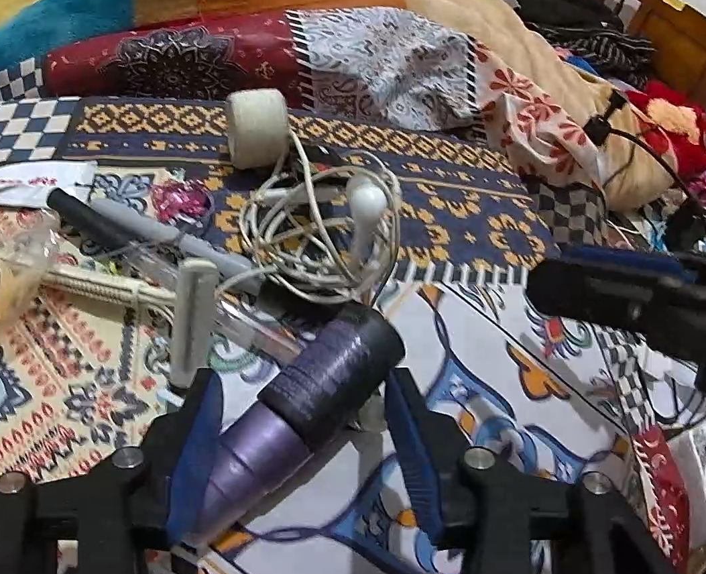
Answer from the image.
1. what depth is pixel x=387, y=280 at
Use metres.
0.18 m
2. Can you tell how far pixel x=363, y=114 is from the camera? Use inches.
12 in
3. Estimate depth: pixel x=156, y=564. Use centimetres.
9 cm
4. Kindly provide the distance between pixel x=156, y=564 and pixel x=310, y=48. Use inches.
13 in
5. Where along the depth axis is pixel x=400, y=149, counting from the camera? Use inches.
10 in
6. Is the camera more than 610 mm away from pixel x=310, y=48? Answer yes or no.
no
